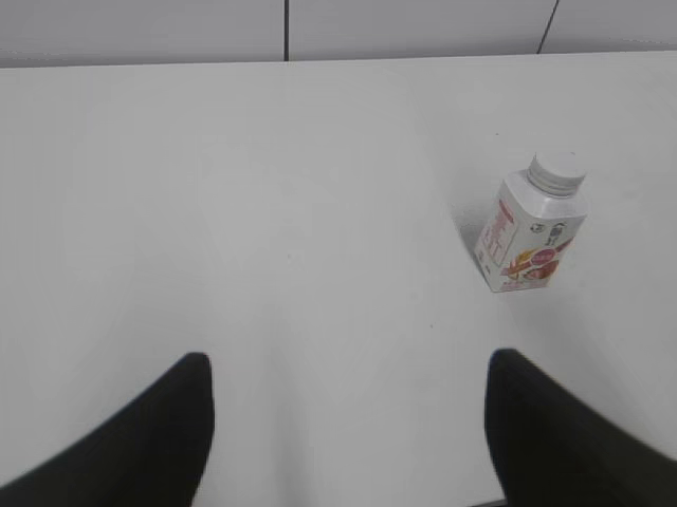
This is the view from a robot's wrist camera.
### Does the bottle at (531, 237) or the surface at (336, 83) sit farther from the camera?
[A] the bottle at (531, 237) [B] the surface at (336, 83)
[B]

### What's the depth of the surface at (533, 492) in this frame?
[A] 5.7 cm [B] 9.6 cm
[B]

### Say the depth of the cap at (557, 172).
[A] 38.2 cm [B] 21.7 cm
[A]

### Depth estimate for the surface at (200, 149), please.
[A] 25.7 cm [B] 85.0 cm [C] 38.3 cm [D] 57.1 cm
[D]

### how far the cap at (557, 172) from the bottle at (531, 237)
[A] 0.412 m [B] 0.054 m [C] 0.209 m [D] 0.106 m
[B]

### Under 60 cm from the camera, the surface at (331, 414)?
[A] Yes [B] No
[A]

